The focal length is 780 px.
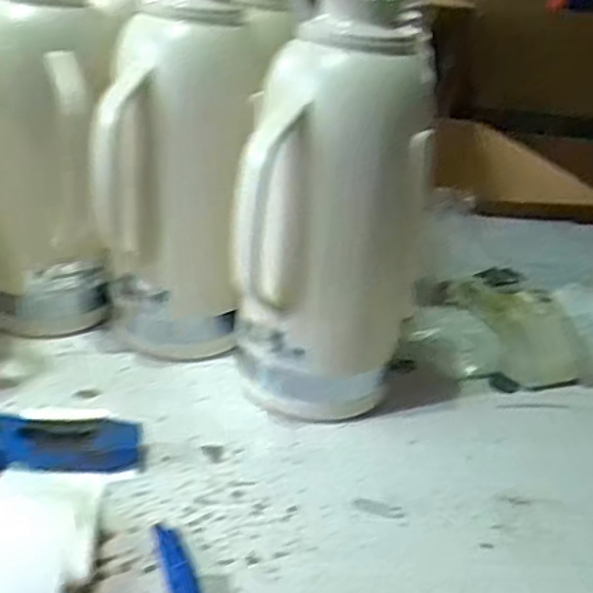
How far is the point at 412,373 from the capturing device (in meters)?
0.82

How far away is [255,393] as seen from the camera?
75.6cm

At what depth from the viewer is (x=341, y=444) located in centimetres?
71.0

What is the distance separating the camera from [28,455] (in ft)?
2.05

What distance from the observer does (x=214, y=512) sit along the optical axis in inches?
24.10

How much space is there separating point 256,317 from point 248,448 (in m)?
0.12

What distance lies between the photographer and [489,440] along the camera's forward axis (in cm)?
73.0

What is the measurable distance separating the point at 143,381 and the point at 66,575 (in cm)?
27.1

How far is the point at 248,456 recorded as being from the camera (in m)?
0.68

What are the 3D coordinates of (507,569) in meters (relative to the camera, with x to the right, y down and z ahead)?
(0.158, 0.204, 0.589)

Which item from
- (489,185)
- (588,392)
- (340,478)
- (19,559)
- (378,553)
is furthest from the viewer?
(489,185)

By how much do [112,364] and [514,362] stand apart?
1.434ft

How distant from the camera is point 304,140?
63.1 centimetres

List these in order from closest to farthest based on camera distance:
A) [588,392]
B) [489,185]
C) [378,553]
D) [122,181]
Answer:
[378,553] → [122,181] → [588,392] → [489,185]

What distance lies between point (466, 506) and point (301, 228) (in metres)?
0.27

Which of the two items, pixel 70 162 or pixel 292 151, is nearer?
pixel 292 151

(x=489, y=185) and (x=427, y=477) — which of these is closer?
(x=427, y=477)

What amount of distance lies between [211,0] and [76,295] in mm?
331

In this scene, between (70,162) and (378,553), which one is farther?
(70,162)

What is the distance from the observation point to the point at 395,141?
0.64m

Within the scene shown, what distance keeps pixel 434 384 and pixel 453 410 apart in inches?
1.91

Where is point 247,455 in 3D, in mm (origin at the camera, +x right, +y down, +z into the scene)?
(-43, 139, 679)

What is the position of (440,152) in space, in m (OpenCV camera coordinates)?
(0.359, -0.359, 1.946)
